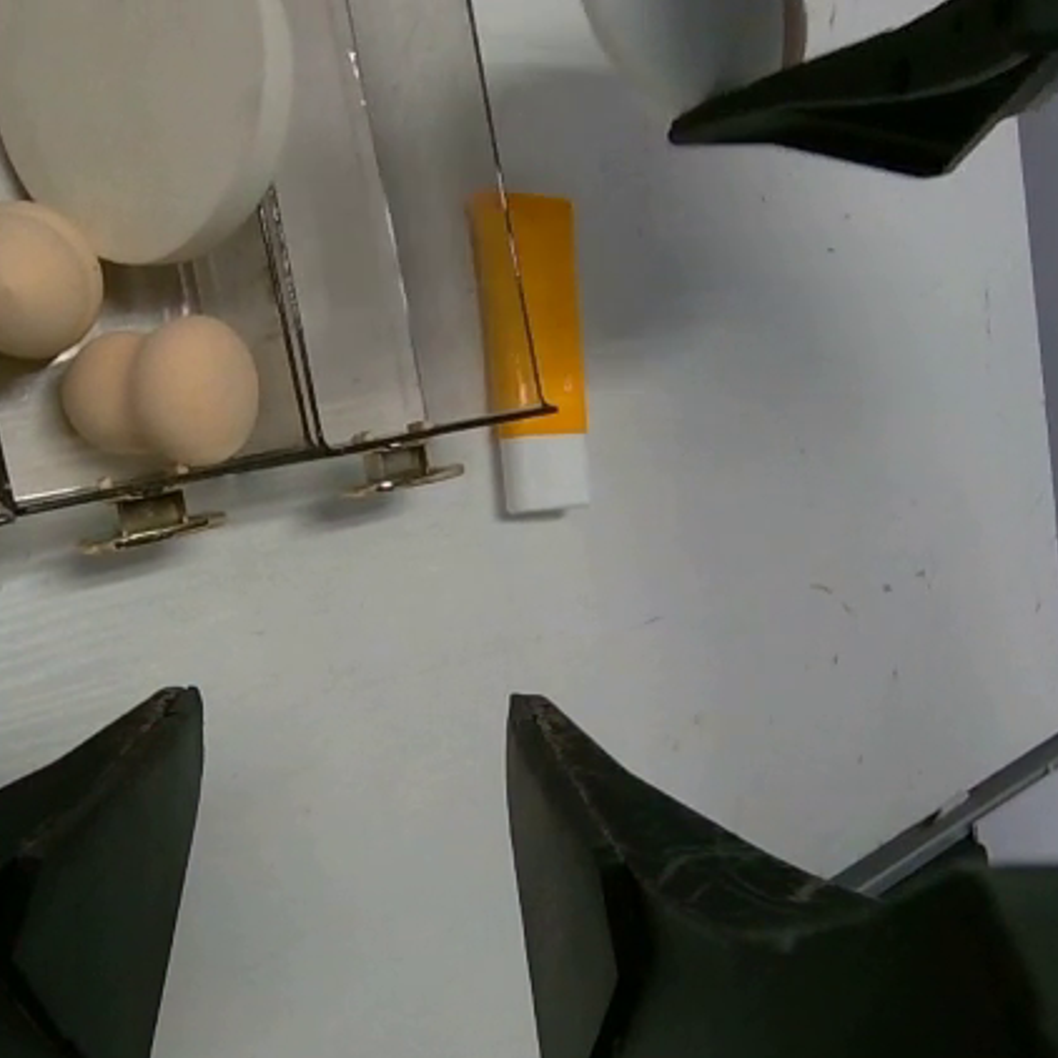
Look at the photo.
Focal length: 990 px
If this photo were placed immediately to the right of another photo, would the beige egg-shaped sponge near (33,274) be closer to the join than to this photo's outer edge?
yes
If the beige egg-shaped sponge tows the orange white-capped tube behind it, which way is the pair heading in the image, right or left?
left
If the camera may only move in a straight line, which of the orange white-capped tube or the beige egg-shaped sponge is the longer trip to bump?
the orange white-capped tube
